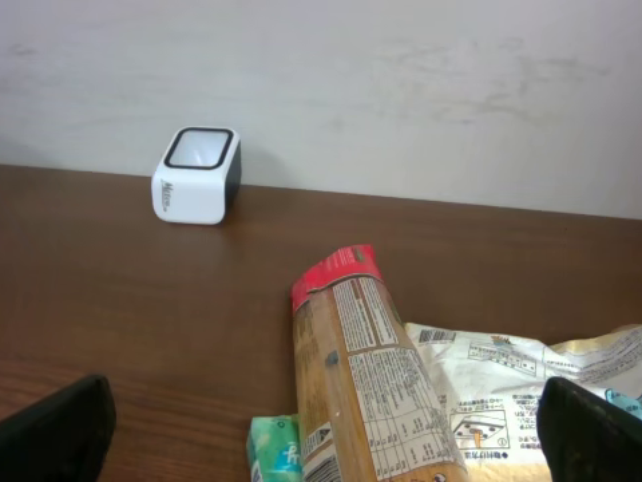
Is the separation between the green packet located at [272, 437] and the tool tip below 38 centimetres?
Yes.

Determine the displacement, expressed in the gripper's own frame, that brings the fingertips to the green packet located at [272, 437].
3.1 centimetres left, 13.9 centimetres down, 11.0 centimetres forward.

